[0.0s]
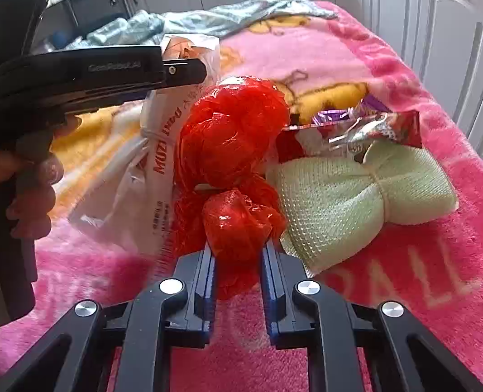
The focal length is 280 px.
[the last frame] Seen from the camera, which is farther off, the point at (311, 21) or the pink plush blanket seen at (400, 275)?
point at (311, 21)
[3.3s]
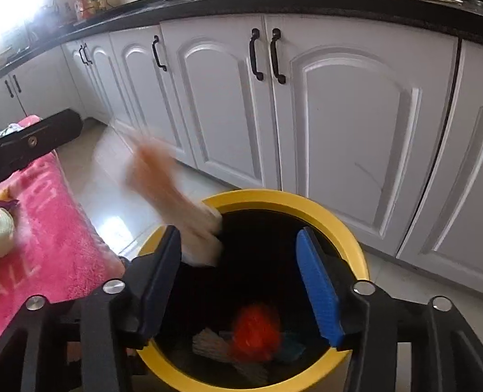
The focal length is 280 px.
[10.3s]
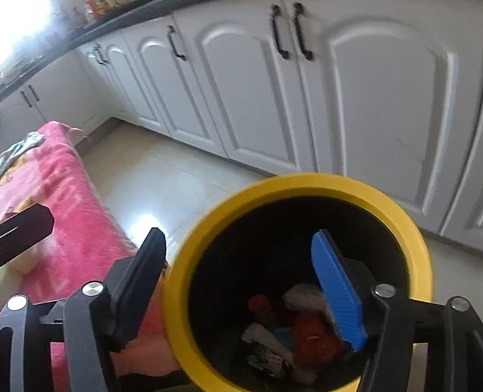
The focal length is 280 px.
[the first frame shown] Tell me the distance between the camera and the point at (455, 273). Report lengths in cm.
14.7
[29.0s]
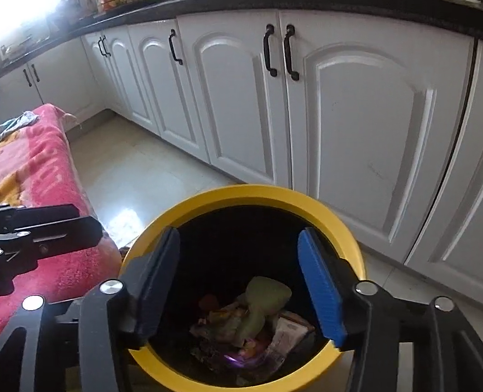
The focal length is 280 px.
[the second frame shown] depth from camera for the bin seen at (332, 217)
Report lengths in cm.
32.0
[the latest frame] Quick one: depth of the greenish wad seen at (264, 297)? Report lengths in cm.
42.2
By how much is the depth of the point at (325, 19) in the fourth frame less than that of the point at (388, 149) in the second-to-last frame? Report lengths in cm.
13.4
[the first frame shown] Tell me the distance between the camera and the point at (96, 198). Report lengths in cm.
16.7
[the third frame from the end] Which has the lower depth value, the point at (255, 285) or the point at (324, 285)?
point at (324, 285)
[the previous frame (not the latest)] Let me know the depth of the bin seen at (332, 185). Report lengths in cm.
31.3
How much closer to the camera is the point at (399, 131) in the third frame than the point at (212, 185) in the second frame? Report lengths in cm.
65.1
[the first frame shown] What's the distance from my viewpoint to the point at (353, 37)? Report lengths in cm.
38.4
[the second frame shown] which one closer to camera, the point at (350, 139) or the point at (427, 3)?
point at (427, 3)
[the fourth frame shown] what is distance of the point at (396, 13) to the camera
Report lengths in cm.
30.8
